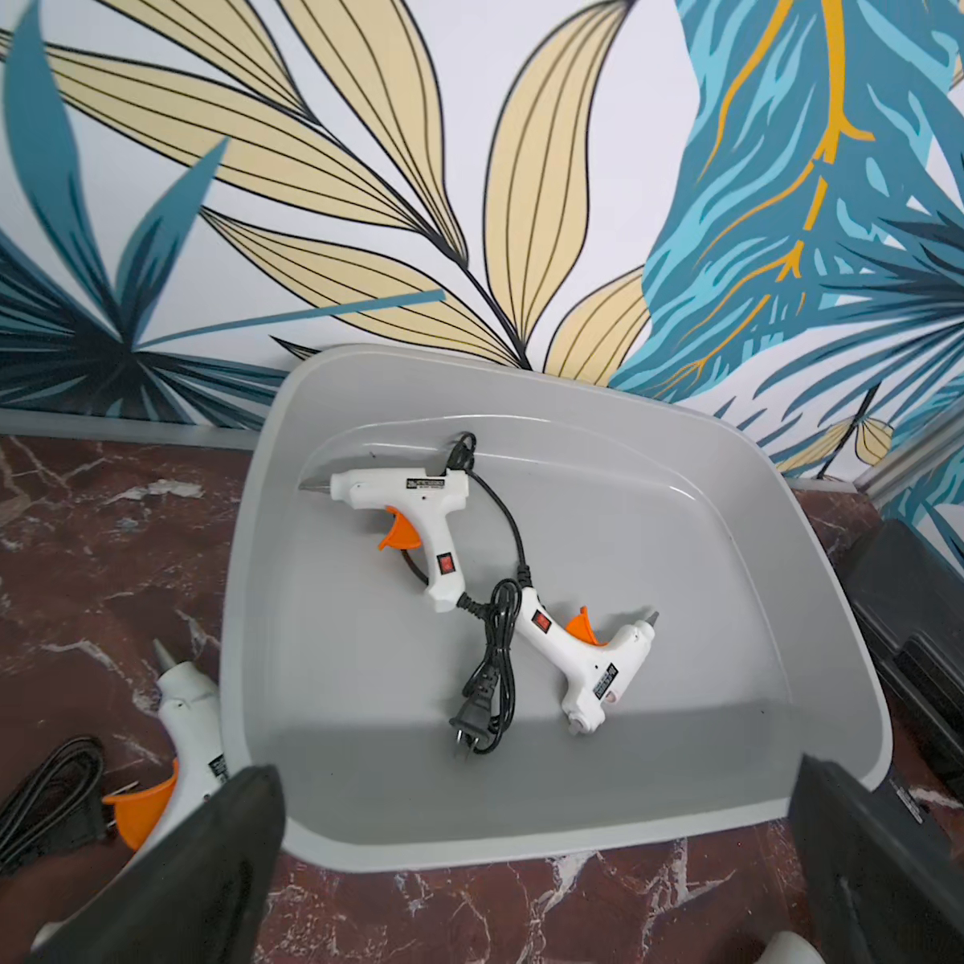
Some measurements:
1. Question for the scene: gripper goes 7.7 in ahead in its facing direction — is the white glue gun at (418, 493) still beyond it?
yes
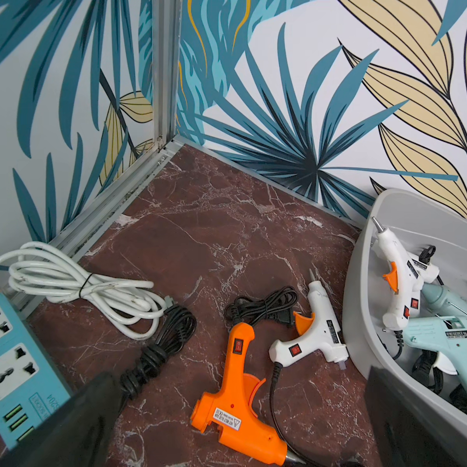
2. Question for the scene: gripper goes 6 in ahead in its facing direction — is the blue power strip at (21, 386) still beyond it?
no
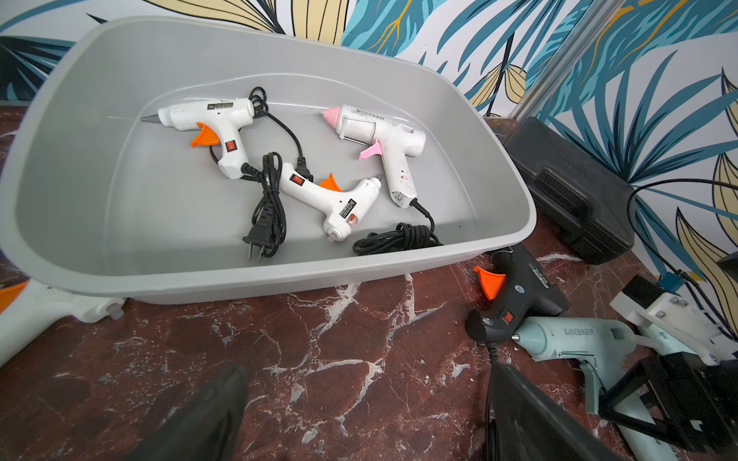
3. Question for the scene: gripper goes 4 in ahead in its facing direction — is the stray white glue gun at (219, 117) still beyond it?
yes
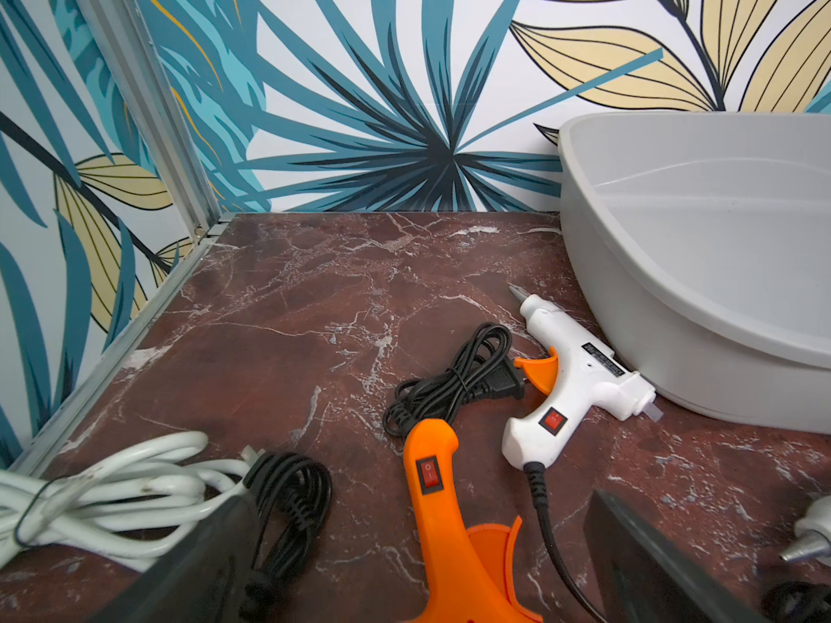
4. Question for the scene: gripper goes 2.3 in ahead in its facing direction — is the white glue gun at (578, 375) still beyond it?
yes
